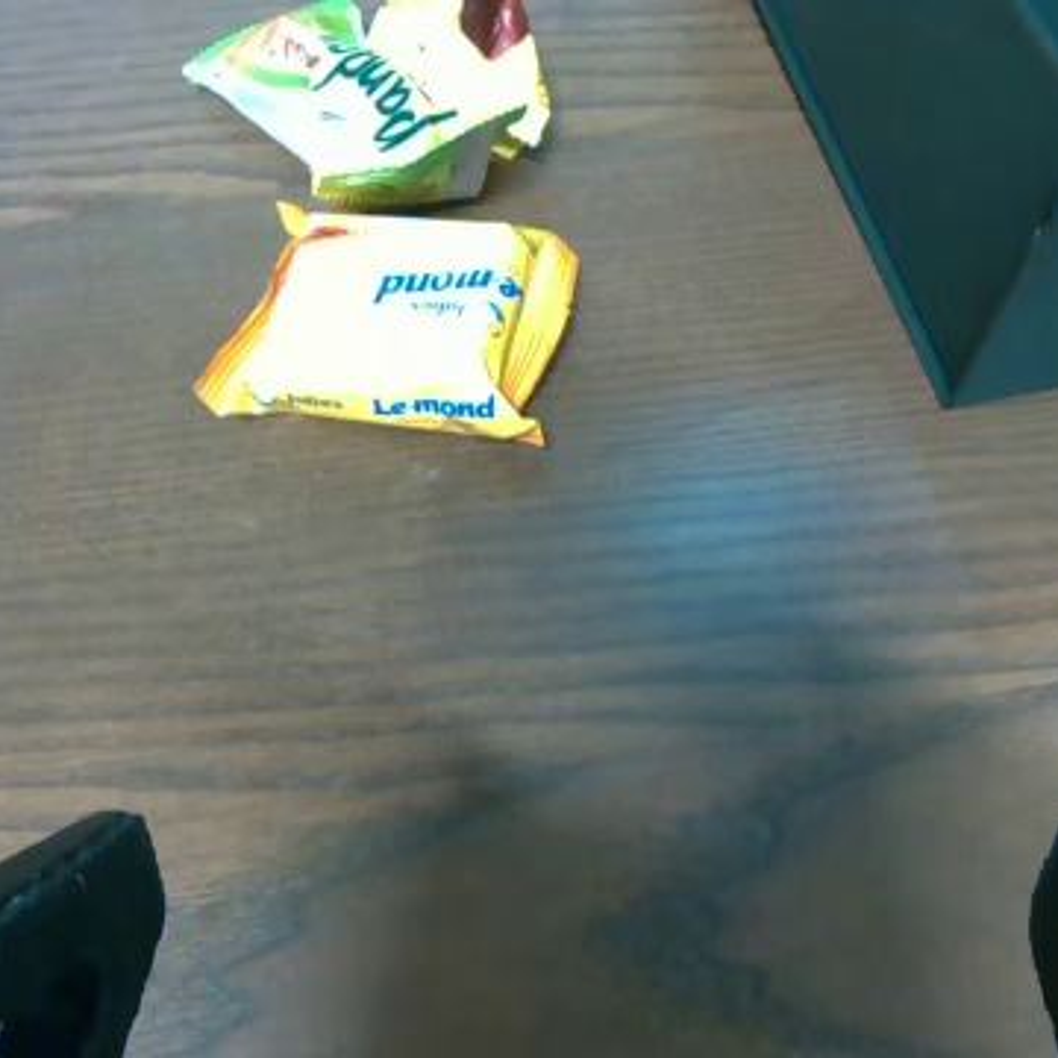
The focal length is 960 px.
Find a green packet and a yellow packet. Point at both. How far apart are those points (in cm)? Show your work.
Green packet: pixel (389, 119), depth ≈ 23.6 cm
Yellow packet: pixel (401, 327), depth ≈ 21.7 cm
Difference across the image ≈ 5.7 cm
Depth difference = 23.6 - 21.7 = 1.9 cm
Distance = √(difference across the image² + depth difference²) = √(5.7² + 1.9²) = 6.0 cm
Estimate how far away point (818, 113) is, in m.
0.278
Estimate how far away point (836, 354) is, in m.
0.240
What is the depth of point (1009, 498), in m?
0.217
